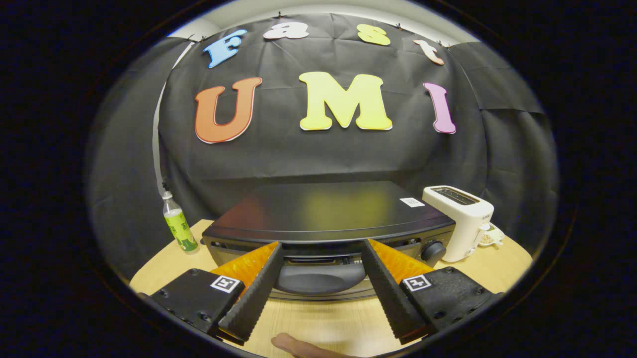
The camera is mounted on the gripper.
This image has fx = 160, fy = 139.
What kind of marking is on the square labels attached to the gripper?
They have a black-and-white pattern, like a square code marker.
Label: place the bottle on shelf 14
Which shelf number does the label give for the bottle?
The label says the bottle goes on shelf 14.
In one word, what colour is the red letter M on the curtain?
Yellow
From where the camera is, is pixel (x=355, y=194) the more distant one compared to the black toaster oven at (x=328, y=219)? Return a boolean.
True
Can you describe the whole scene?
A black gripper with orange parts reaches toward a dark, boxy appliance on a light wooden table, with a bottle on the left and a white appliance on the right. Behind them hangs a black curtain decorated with colourful letters. The view is rounded by a fisheye lens.
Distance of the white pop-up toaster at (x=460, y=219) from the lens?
Around 23.7 cm
